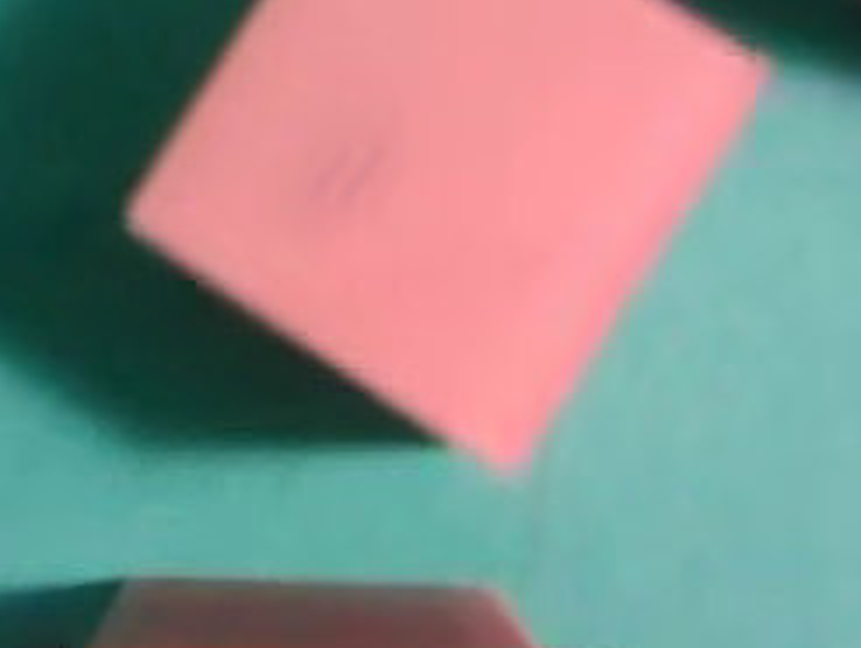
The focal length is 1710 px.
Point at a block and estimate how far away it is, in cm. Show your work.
Location: (453, 134)
Endpoints: (247, 18), (643, 276)
Span in the image = √((643 - 247)² + (276 - 18)²) = 473 px
Physical span ≈ 3.0 cm
Distance from the camera = focal length · physical span / span in the image = 1710 · 3.0 / 473 = 10.8 cm
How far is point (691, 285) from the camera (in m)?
0.14
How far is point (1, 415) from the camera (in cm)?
13.6
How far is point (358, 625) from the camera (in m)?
0.12
